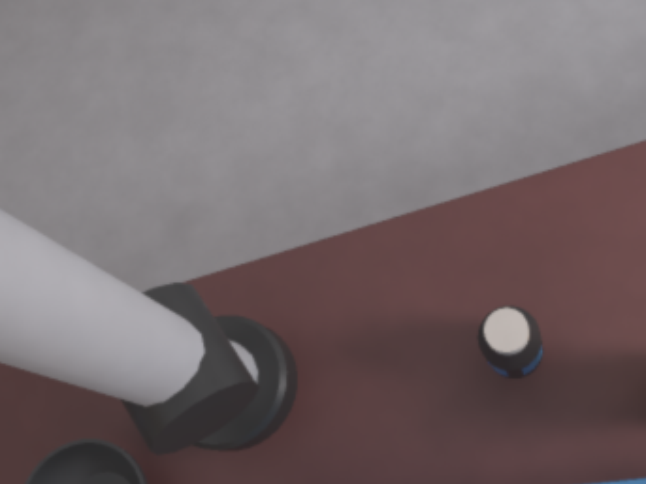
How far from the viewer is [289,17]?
1.589m

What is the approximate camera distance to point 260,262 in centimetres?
70.8

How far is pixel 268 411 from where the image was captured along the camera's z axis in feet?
2.077

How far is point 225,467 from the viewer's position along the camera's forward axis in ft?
2.188
